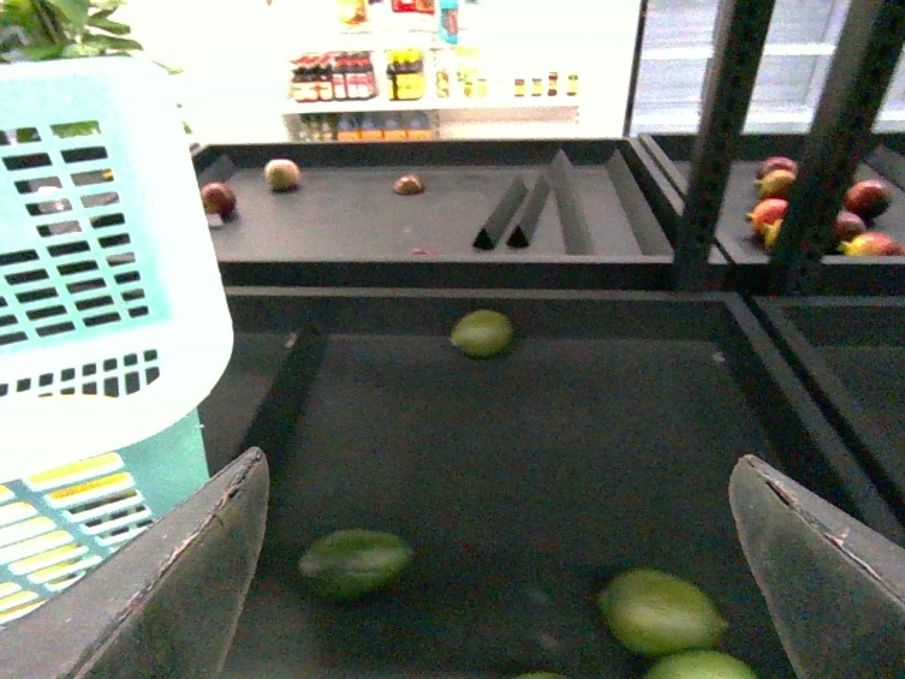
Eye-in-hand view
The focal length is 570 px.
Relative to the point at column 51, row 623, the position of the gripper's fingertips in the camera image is higher.
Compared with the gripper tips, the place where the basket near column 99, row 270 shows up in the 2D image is higher.
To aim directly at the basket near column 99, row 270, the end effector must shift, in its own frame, down.
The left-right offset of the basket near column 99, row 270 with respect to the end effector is 9.8 inches left.
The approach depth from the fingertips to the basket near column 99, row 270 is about 10.9 inches.
